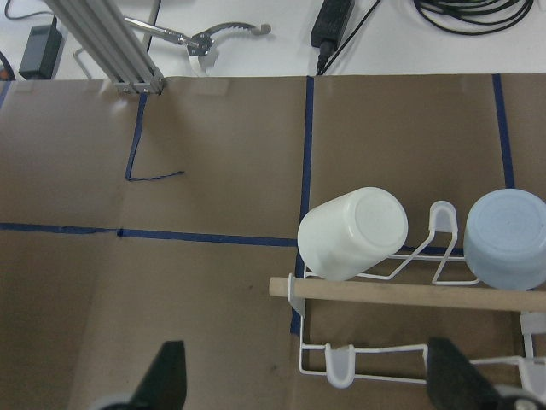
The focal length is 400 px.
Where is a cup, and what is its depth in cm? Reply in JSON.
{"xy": [345, 235], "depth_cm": 30.5}
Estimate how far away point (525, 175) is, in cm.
45.7
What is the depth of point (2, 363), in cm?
47.4
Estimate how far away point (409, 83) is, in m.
0.518
